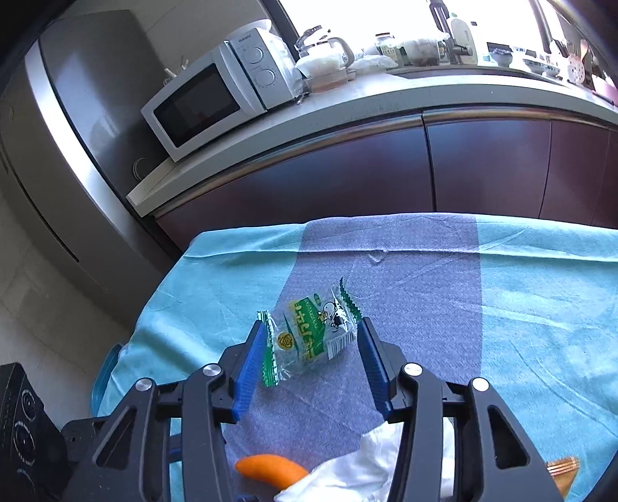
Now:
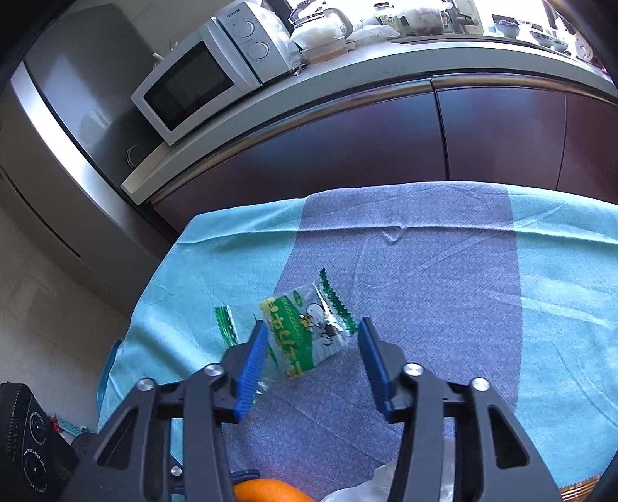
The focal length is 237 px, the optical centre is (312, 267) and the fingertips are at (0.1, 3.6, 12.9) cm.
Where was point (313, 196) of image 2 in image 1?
[311, 222]
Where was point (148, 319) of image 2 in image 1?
[156, 323]
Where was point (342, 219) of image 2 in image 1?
[335, 243]
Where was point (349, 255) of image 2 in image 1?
[341, 272]
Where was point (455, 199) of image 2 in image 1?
[430, 228]
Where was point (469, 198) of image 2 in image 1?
[442, 227]
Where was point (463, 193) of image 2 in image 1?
[437, 222]
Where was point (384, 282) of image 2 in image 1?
[368, 294]
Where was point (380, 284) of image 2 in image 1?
[365, 296]
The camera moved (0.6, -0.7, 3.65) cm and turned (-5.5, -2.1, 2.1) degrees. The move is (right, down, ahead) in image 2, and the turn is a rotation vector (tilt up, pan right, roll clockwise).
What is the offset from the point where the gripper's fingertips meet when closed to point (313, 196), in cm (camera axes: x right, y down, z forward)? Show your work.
Match in image 1: (311, 222)
Lens distortion: small
Corrected for the turn = (311, 222) rotated by (5.5, 2.1, -2.1) degrees = (318, 198)
Disparity in x = 318 − 313 = 5 px, too small to triangulate
Estimated depth ≈ 21.0 cm
Right of the camera ≈ 0.1 cm
Down from the camera ≈ -6.5 cm
Offset = (right, down, depth) − fingertips = (0.1, -6.5, 21.0) − (0.1, 3.6, 12.9) = (0.0, -10.1, 8.1) cm
Between the fingers? no
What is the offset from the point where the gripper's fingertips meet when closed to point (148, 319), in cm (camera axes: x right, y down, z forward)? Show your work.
Match in image 1: (156, 323)
Lens distortion: too large to triangulate
Estimated depth ≈ 23.0 cm
Right of the camera ≈ -19.7 cm
Down from the camera ≈ 6.3 cm
Offset = (right, down, depth) − fingertips = (-19.7, 6.3, 23.0) − (0.1, 3.6, 12.9) = (-19.8, 2.7, 10.1) cm
Between the fingers? no
